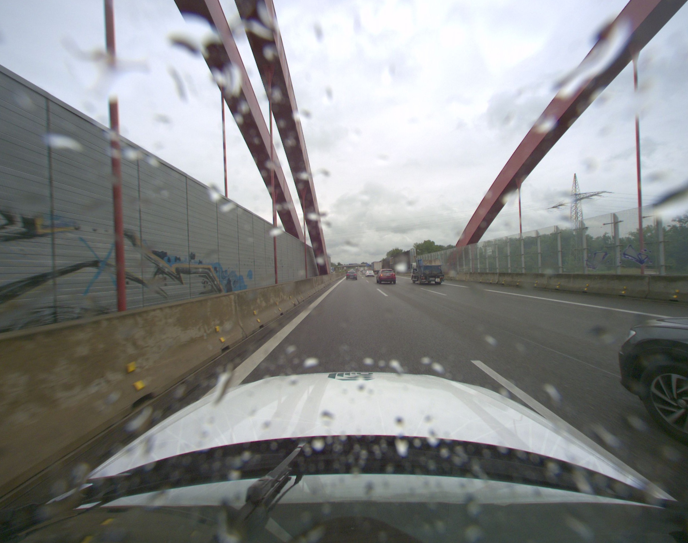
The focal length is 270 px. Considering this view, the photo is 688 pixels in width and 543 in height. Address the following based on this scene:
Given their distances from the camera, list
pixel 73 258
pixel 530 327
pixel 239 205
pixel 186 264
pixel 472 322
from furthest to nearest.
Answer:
1. pixel 239 205
2. pixel 186 264
3. pixel 472 322
4. pixel 530 327
5. pixel 73 258

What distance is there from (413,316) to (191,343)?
21.1 feet

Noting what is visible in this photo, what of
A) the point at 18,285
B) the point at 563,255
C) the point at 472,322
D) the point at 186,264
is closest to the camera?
the point at 18,285

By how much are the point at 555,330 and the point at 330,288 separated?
17334 millimetres

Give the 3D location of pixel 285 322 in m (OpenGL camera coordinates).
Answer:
(-1.69, -1.46, -7.96)

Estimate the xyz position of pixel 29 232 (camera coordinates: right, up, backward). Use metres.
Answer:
(-5.08, 0.62, -4.47)

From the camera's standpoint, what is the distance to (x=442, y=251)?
136ft

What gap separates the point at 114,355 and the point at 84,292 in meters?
3.52

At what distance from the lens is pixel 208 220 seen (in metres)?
10.1

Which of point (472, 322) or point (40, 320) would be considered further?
point (472, 322)

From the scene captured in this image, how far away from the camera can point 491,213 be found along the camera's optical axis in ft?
94.6

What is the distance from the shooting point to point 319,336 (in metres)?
6.33

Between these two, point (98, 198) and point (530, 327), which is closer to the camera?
point (98, 198)

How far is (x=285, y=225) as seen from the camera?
97.2 ft

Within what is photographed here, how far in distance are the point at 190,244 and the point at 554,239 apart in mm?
21436

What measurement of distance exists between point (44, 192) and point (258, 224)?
1113 cm

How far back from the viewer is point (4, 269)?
4.13m

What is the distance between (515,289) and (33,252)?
865 inches

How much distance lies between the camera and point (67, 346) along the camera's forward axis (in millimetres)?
2451

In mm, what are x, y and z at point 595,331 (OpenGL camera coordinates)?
(5904, -1389, -6414)

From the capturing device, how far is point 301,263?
28680mm

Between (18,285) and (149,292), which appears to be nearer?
(18,285)

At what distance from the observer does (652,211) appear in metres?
12.2
